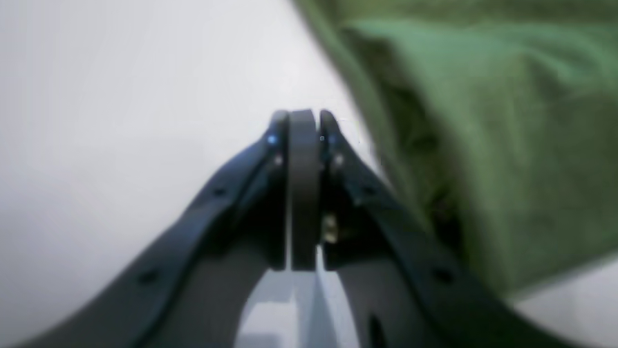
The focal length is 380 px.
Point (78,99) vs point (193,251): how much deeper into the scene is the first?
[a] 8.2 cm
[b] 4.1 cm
[a]
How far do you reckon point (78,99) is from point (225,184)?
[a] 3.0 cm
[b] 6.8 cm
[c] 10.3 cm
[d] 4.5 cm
[c]
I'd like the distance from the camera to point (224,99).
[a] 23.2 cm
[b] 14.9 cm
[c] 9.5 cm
[b]
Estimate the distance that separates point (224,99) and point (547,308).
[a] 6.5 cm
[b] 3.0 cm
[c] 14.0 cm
[c]
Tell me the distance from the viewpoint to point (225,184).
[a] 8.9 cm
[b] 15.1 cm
[a]
